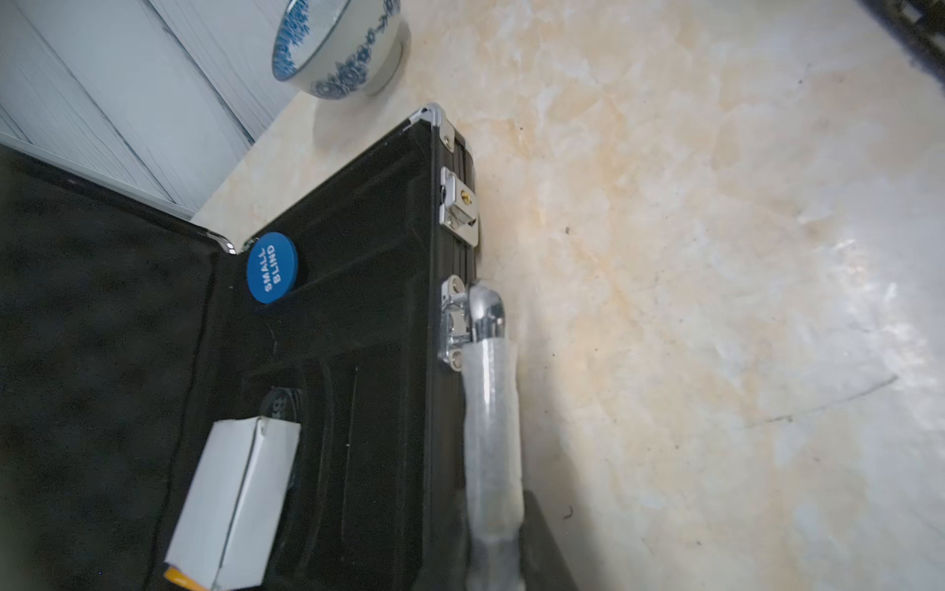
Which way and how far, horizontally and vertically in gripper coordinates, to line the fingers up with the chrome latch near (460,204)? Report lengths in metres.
0.009 metres left and 0.064 metres up
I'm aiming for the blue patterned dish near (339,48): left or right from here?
left
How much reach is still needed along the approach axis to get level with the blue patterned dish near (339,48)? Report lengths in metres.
0.208 metres
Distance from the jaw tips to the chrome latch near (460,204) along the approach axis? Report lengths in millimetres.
79 millimetres
